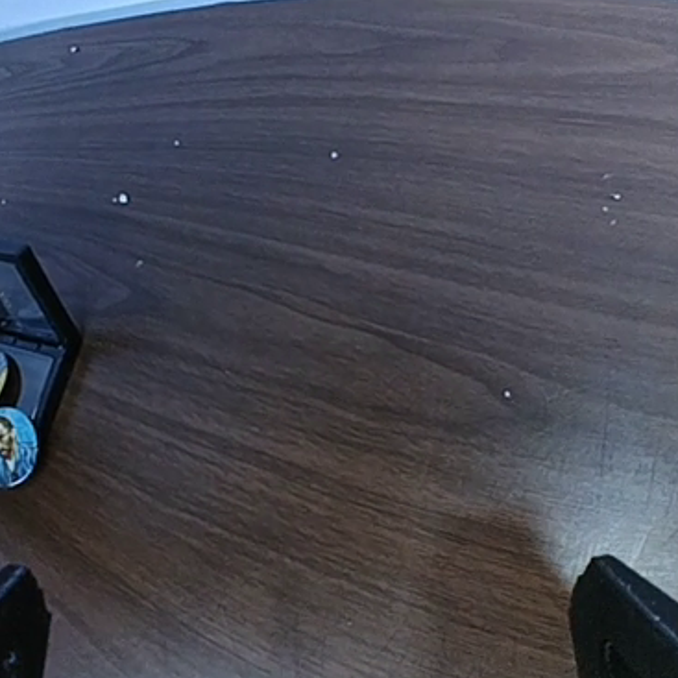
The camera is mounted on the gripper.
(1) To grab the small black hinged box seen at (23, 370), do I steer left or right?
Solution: Confirmed: left.
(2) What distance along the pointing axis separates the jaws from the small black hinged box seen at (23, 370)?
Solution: The small black hinged box seen at (23, 370) is 21.7cm ahead.
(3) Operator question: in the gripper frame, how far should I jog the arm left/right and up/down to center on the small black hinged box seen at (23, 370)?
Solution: The alignment correction needed for the small black hinged box seen at (23, 370) in the end effector's frame is 16.0cm to the left and 9.6cm down.
